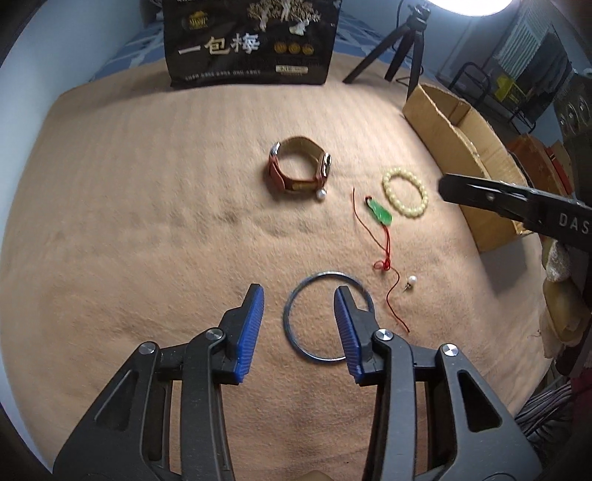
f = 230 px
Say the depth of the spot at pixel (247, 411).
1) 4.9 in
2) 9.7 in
1

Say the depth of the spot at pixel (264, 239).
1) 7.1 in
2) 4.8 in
1

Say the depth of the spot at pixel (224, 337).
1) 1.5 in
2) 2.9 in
2

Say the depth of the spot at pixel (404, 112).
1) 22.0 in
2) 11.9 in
2

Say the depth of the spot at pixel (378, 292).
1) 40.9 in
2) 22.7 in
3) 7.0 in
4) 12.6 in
3

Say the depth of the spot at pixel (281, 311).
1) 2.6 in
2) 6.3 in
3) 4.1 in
2

